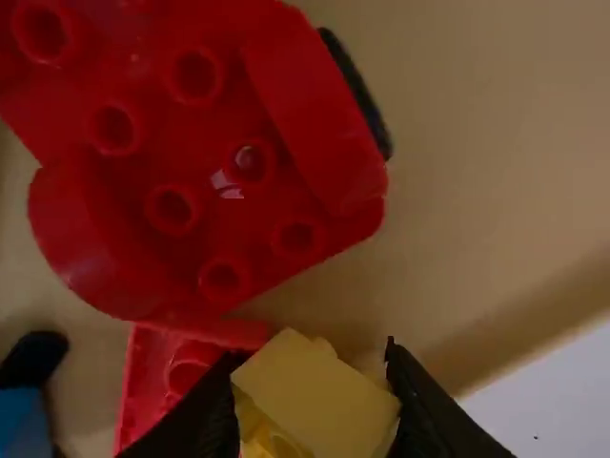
How far would my fingertips travel in a straight line to get to the yellow block? About 22 millimetres.
